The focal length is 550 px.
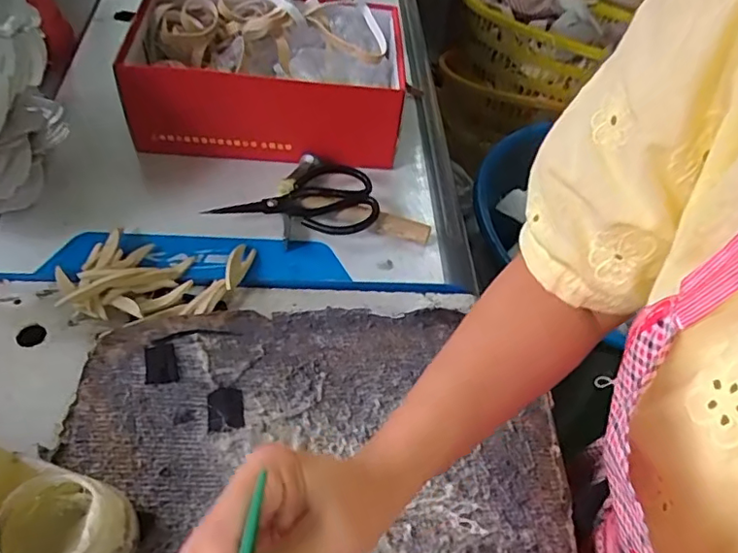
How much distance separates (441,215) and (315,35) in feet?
0.940

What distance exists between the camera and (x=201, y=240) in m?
0.621

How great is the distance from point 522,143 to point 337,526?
977mm

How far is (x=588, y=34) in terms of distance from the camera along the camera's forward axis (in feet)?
5.195

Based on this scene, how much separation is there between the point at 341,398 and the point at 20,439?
0.273m

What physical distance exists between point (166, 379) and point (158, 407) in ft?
0.088

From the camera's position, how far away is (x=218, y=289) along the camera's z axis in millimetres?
559

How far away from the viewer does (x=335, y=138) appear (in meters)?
0.703

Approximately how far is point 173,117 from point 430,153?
34.0cm

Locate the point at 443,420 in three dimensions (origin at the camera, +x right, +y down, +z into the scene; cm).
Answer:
(3.9, 7.7, 28.5)

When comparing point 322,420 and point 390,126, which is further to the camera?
point 390,126

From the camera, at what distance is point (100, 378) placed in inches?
18.63

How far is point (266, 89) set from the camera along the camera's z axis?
25.09 inches

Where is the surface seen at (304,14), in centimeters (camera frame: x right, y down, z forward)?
(-7.9, -31.8, 72.2)

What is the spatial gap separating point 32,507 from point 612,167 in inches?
16.58

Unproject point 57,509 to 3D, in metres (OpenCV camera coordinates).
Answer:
(-0.219, 0.165, 0.377)

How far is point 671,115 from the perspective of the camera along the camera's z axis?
22.7 centimetres

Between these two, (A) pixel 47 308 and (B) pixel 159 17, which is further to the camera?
(B) pixel 159 17

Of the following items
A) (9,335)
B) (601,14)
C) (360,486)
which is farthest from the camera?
(601,14)

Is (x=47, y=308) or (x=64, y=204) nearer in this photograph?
(x=47, y=308)

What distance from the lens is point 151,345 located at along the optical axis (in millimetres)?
502

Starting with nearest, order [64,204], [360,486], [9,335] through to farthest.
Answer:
[360,486] → [9,335] → [64,204]

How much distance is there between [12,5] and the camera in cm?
56.2
